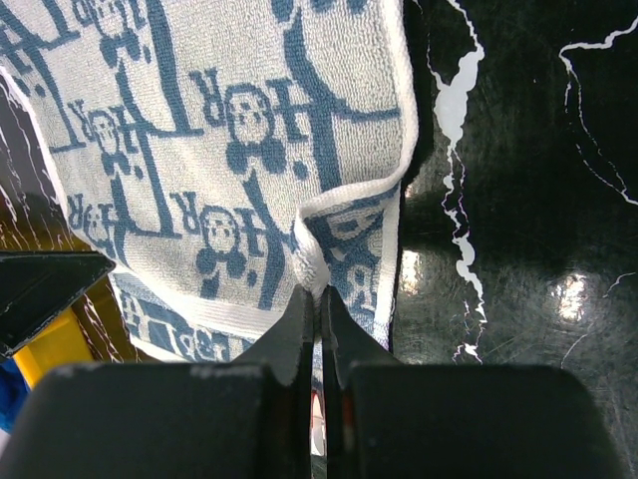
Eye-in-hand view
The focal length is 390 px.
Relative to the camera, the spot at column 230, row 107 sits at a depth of 17.0 centimeters.
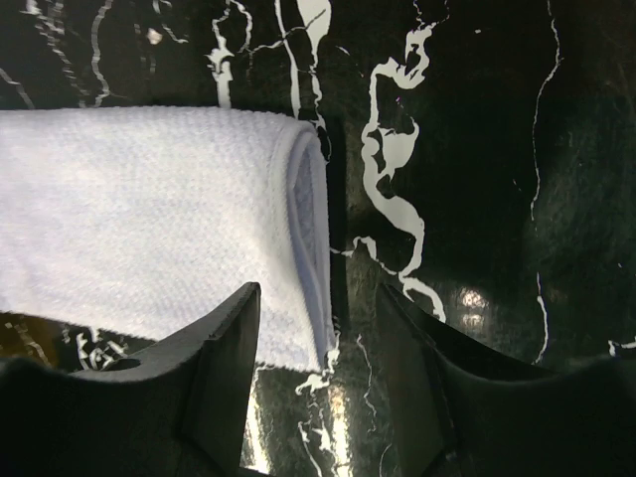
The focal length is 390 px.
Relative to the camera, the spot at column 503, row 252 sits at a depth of 15.6 centimeters.
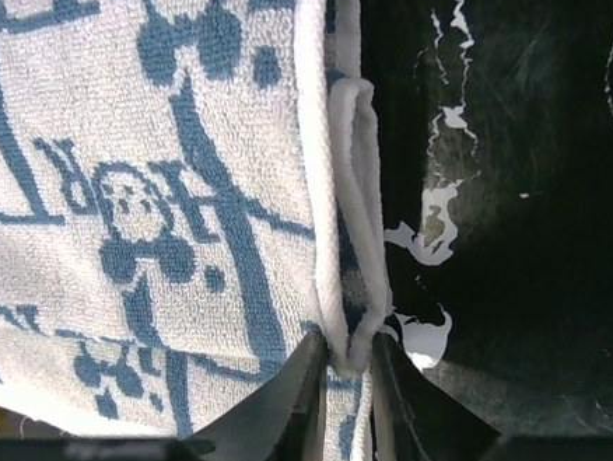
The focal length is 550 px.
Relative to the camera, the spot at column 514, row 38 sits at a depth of 11.7 centimeters.
